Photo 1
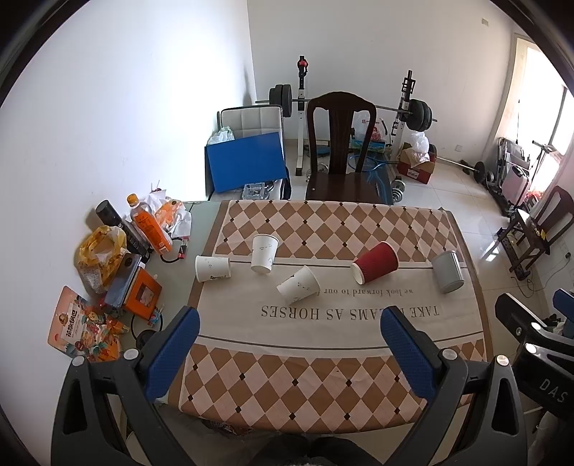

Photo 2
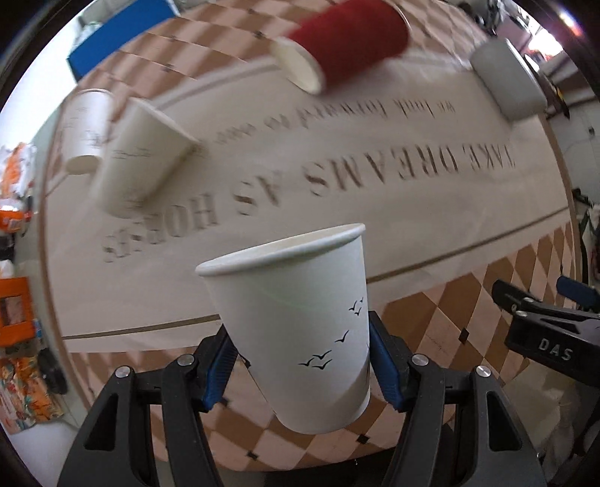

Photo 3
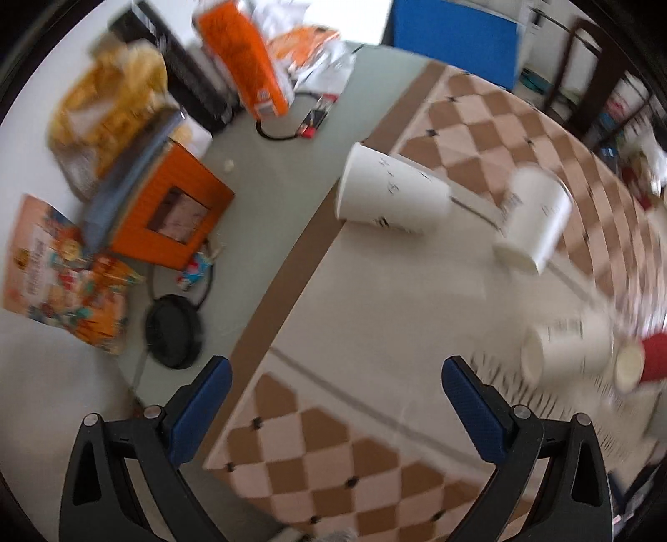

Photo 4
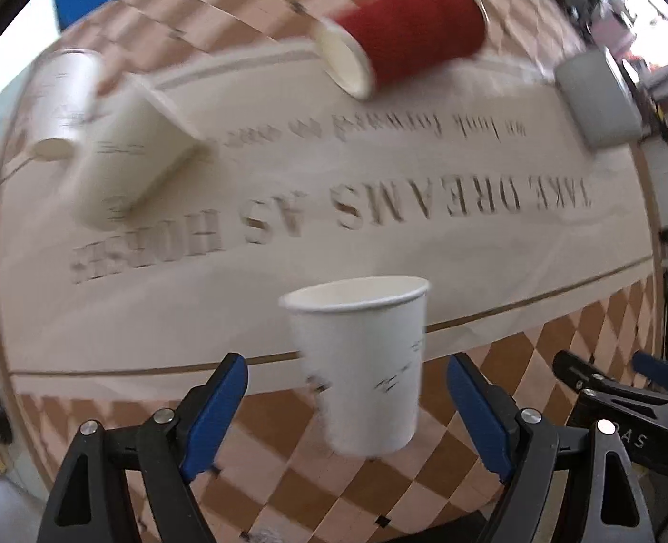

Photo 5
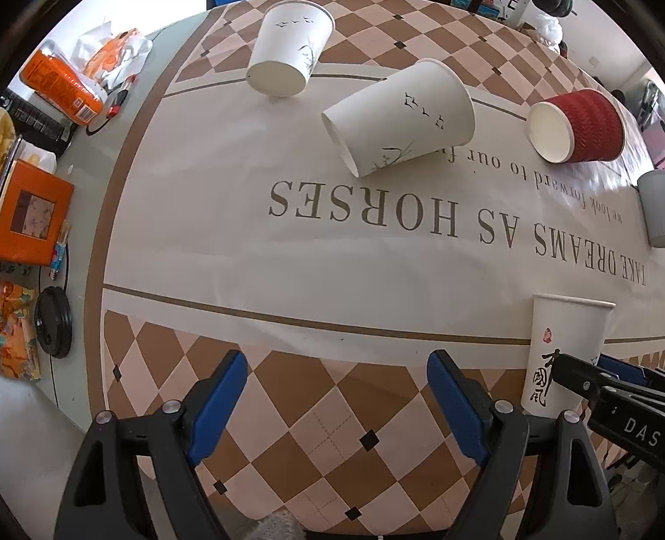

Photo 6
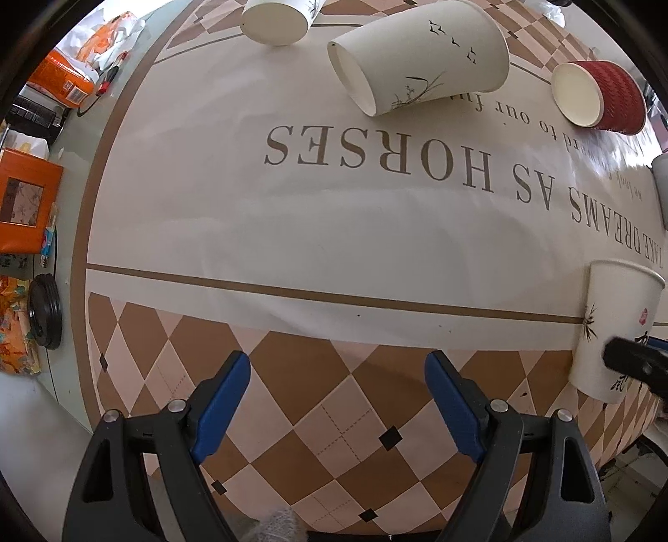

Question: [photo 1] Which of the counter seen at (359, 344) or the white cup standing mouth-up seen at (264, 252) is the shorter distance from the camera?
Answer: Pretty sure it's the counter.

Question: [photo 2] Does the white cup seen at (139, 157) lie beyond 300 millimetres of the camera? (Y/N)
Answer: N

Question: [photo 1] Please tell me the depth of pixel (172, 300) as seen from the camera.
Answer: 554 millimetres or so.

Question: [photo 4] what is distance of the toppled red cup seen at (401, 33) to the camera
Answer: Roughly 152 millimetres from the viewpoint.

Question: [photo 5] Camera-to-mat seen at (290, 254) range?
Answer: About 186 millimetres.

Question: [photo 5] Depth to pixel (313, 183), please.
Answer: Pixel (313, 183) sits about 192 millimetres away.

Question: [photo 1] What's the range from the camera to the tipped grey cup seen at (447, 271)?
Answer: Somewhere near 498 millimetres.

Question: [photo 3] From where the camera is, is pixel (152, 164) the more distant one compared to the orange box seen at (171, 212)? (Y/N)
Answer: N

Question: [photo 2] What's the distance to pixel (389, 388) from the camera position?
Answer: 73 millimetres from the camera.

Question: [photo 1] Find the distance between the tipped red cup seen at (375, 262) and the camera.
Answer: 524 millimetres.

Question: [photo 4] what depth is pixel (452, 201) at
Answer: Maybe 219 millimetres.

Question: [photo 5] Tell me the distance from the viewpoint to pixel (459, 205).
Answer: Close to 185 millimetres.

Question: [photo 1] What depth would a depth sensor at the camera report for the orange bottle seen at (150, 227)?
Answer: About 544 millimetres.

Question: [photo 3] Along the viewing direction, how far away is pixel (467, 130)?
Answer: I'd say 254 millimetres.

